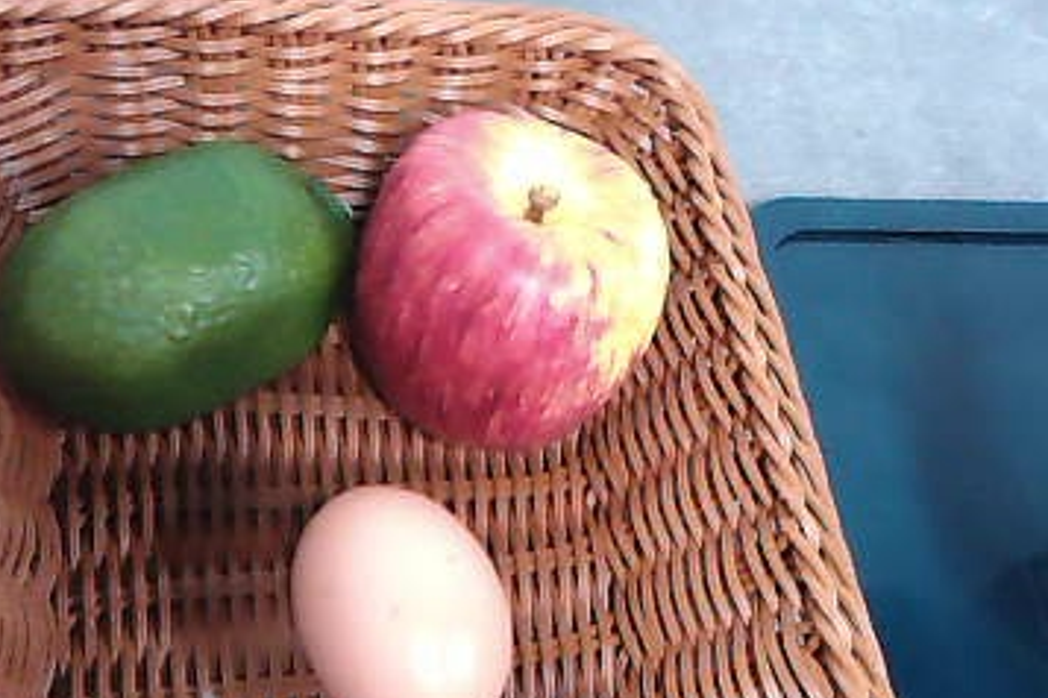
Q1. To get the green fruit @ (171, 283) sliding toward the apple, which side of it do I hit, left or right, camera view?
A1. left

Q2. To drag the green fruit @ (171, 283) toward the centre of the photo, which way should it be pulled, left or right?
A2. right

